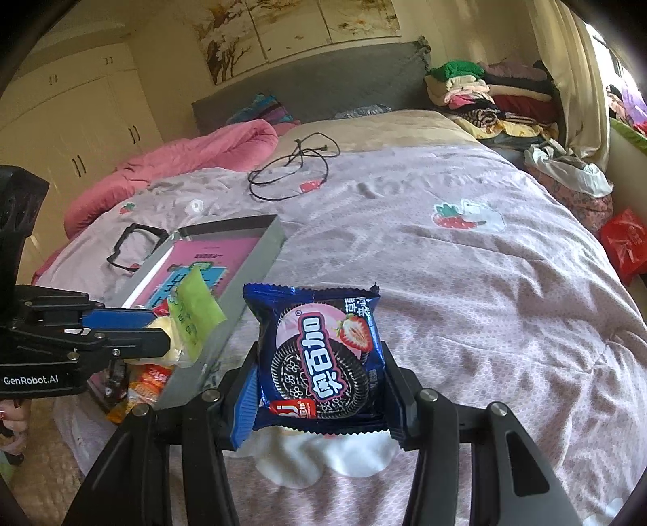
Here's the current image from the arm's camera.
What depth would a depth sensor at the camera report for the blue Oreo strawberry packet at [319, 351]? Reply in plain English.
The depth of the blue Oreo strawberry packet at [319, 351] is 95 mm.
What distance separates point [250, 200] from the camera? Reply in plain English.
The depth at point [250, 200] is 481 mm.
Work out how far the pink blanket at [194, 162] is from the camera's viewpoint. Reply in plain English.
Measured from the camera, the pink blanket at [194, 162] is 780 mm away.
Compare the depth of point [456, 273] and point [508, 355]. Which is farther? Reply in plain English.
In terms of distance to the camera, between point [456, 273] and point [508, 355] the larger belongs to point [456, 273].
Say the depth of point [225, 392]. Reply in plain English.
Point [225, 392] has a depth from the camera of 78 mm.
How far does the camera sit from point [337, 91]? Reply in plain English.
Along the camera's viewing axis, point [337, 91] is 1485 mm out.
